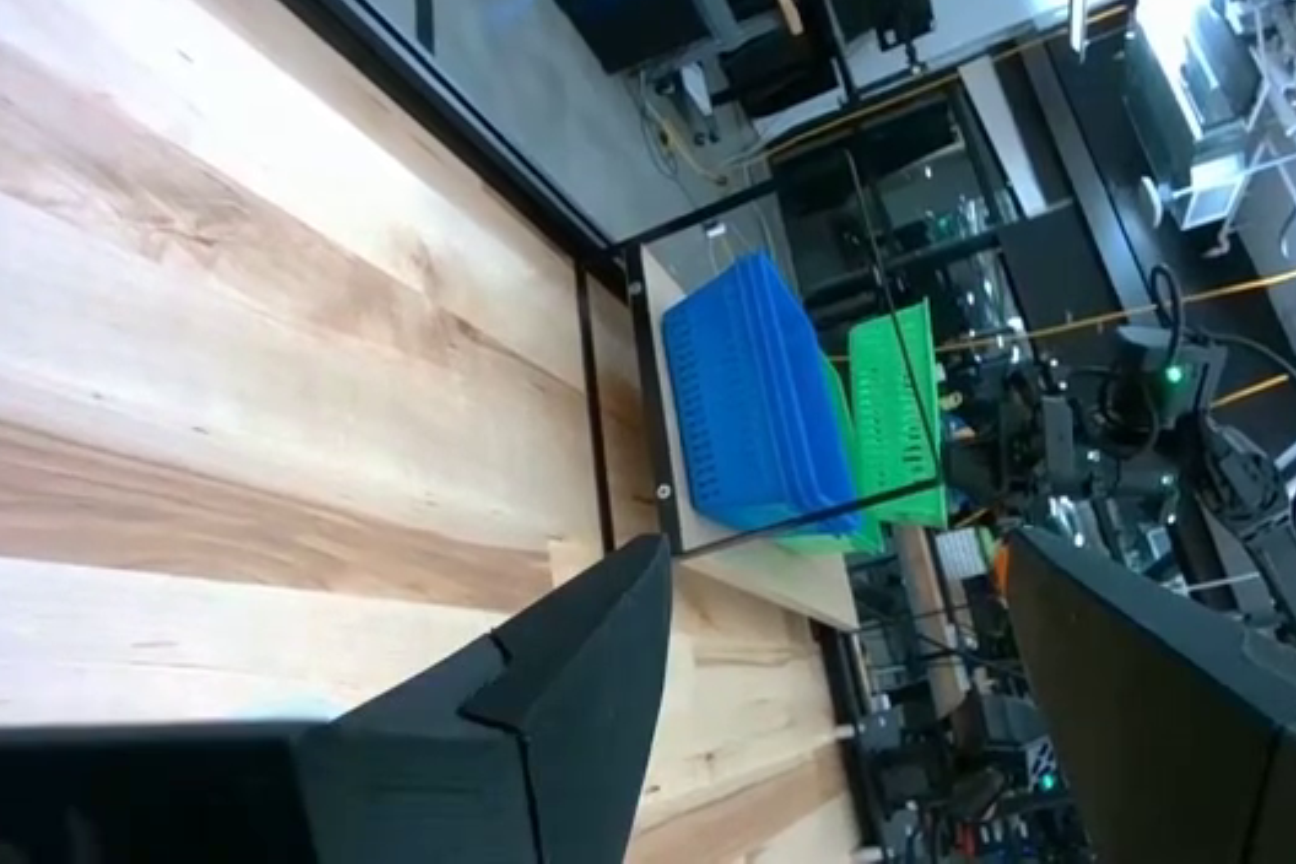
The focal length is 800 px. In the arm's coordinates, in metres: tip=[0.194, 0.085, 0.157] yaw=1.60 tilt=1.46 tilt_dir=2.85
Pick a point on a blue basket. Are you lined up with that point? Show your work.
Blue basket: pixel (767, 462)
Where the gripper would land, going straight down: left of the image
Error right in the image ≈ 0.177 m
Error up in the image ≈ 0.238 m
Image right, in the arm's axes = (cos(yaw), sin(yaw)) = (cos(1.60), sin(1.60)) = (-0.029, 1.000)
Image up, in the arm's axes = (-sin(yaw), cos(yaw)) = (-1.000, -0.029)
Move = error right * image right + error up * image up = 0.177 * (-0.029, 1.000) + 0.238 * (-1.000, -0.029) = (-0.243, 0.170) m
New position = tip + move = (0.194, 0.085) + (-0.243, 0.170) = (-0.049, 0.255) m
Distance to move = sqrt((-0.243)^2 + 0.170^2) = 0.297 m
Lined up (within 0.02 m)? 0.297 >= 0.02, so no
